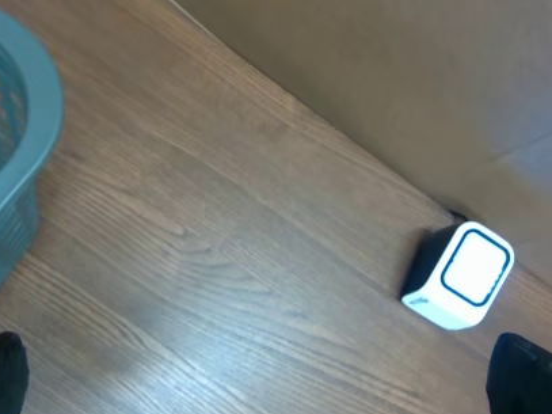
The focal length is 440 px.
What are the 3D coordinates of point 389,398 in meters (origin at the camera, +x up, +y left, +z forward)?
(-0.241, -0.143, 0.565)

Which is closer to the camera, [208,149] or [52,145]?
[52,145]

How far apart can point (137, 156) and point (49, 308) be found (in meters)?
0.203

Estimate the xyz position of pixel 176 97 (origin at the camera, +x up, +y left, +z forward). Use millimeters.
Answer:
(147, 133, 581)

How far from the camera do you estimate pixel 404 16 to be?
1.549 feet

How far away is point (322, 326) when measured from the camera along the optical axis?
560 millimetres

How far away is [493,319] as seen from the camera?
0.651 metres

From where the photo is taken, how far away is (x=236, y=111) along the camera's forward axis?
605 millimetres

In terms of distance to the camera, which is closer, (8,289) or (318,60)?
(8,289)

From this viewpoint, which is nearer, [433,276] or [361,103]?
[433,276]

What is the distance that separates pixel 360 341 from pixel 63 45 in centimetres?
54.0

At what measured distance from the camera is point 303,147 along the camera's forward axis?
0.624m

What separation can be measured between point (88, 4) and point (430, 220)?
569 millimetres

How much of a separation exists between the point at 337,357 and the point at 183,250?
233mm

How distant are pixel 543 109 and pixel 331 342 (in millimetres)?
355

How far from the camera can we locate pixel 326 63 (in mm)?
576

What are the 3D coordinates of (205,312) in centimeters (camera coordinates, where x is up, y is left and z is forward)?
(-12.5, 8.4, 51.7)

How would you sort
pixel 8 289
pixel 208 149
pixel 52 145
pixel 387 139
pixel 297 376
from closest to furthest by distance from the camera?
pixel 52 145, pixel 8 289, pixel 297 376, pixel 208 149, pixel 387 139

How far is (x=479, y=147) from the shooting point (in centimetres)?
55.7

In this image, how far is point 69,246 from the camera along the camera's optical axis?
1.595ft

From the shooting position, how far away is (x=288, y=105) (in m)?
0.636

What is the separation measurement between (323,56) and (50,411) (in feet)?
1.691

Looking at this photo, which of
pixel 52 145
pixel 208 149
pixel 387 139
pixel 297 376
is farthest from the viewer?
pixel 387 139
